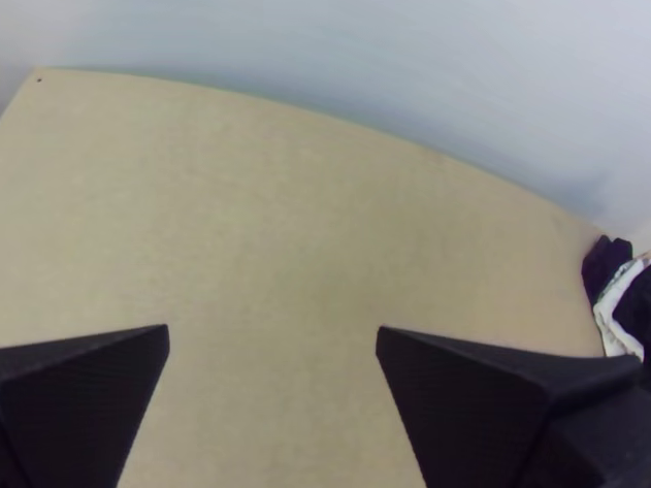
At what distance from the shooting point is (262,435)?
27.4 centimetres

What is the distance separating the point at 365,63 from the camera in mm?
412

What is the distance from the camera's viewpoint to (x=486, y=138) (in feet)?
1.737

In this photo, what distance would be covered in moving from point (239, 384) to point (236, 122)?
0.968 ft

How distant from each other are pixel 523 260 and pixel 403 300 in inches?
9.80

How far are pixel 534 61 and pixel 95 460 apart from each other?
1.846 ft

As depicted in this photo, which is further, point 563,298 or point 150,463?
point 563,298

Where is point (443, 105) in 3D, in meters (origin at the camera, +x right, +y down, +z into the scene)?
(0.177, -0.198, 0.473)

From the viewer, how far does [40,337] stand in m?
0.232

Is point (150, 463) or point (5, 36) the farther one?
point (5, 36)

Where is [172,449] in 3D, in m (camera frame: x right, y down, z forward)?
(-0.121, 0.174, 0.242)

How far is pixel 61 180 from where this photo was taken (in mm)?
294

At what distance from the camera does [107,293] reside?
0.274 metres

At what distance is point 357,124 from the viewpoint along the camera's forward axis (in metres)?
0.472

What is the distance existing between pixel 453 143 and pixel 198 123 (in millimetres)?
395

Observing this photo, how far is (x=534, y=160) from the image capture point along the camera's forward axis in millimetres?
569

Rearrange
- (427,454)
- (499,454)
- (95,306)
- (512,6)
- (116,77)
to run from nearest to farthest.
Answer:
(499,454) → (427,454) → (95,306) → (512,6) → (116,77)

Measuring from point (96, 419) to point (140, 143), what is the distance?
14.13 inches

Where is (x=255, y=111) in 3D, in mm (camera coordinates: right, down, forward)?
(-84, -166, 418)

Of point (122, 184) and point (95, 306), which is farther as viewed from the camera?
point (122, 184)

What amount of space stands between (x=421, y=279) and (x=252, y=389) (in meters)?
0.225

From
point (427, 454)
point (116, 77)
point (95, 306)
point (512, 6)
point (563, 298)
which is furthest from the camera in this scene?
point (563, 298)

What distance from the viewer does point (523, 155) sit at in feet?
1.833
